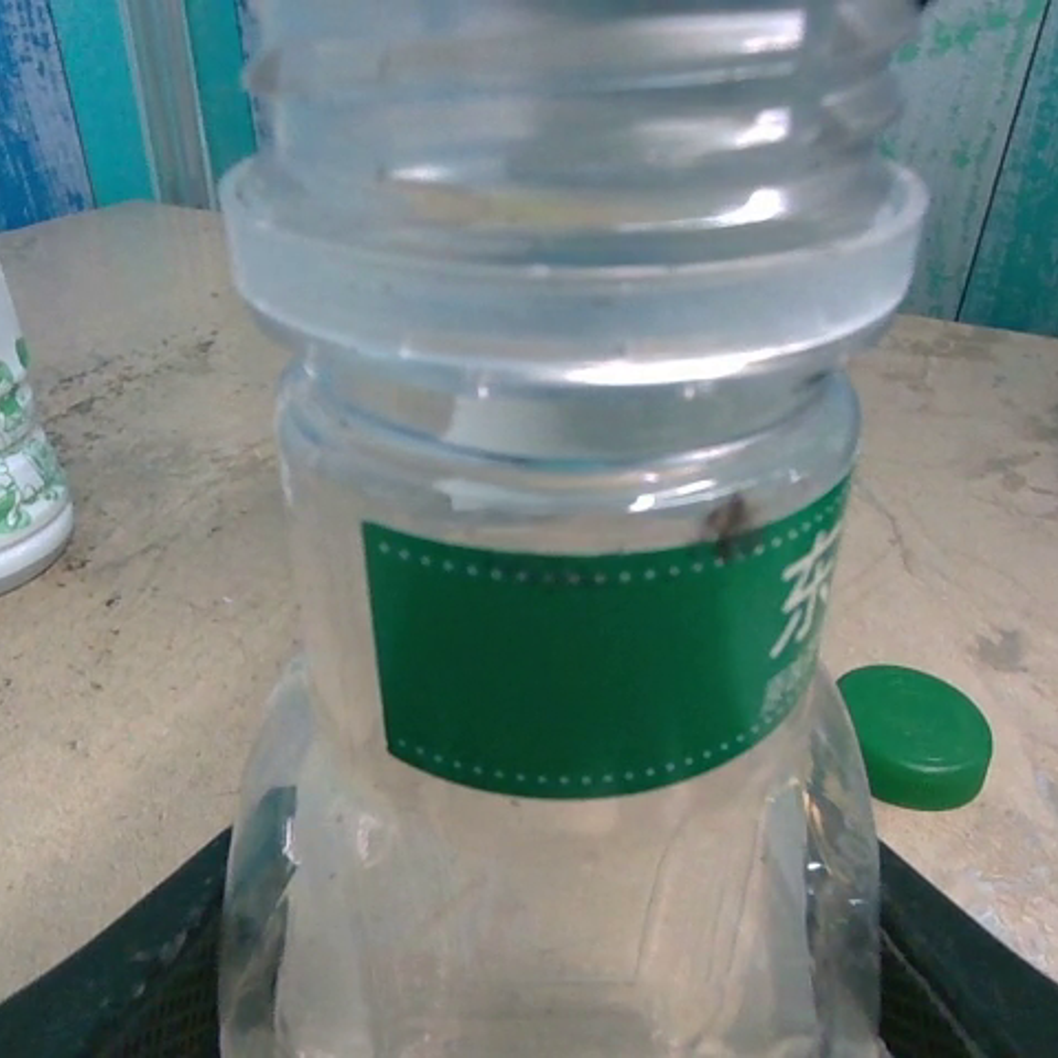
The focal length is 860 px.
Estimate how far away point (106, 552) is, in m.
0.278
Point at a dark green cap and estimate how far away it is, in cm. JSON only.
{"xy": [926, 743], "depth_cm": 20.4}
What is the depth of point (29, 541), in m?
0.254
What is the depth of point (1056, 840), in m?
0.194
